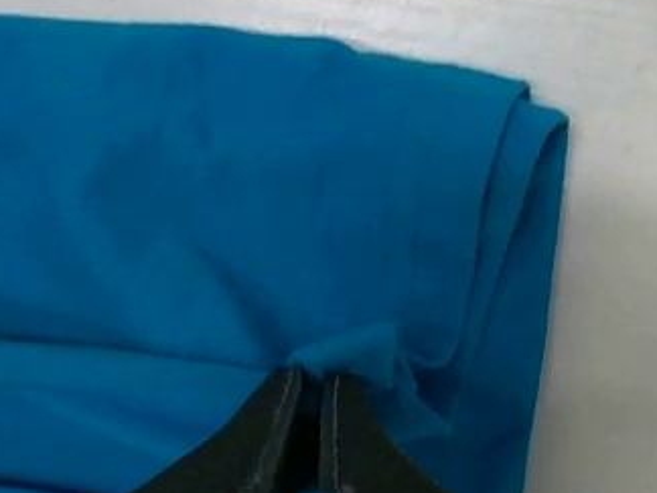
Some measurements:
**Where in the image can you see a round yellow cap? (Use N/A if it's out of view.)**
N/A

